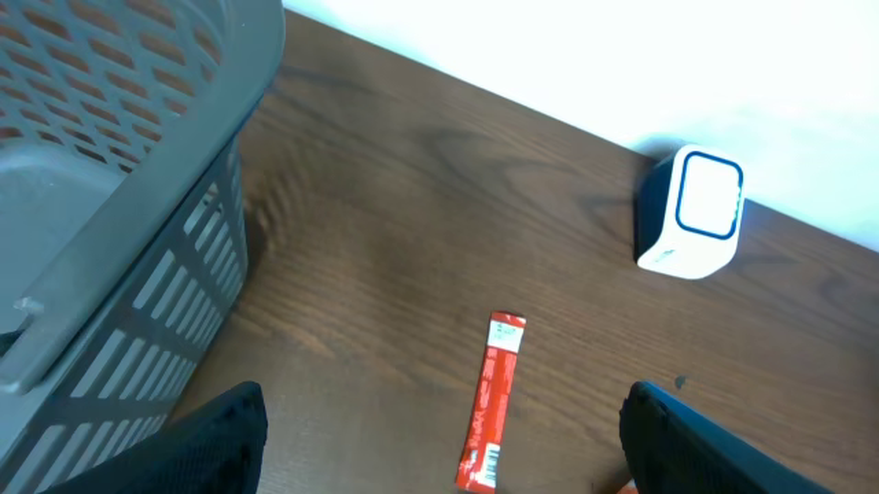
(1) The white barcode scanner is the target. Does the basket located at x=135, y=76 need to go farther from the camera or closer to it to reach it? Answer with one word. Format: JSON
Solution: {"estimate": "farther"}
(2) In image coordinates, is the basket located at x=135, y=76 located right or left of the white barcode scanner? Format: JSON
Solution: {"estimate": "left"}
(3) Considering only the image's vertical axis, to reach the white barcode scanner, which way does the basket located at x=135, y=76 need to move? Format: JSON
Solution: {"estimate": "down"}
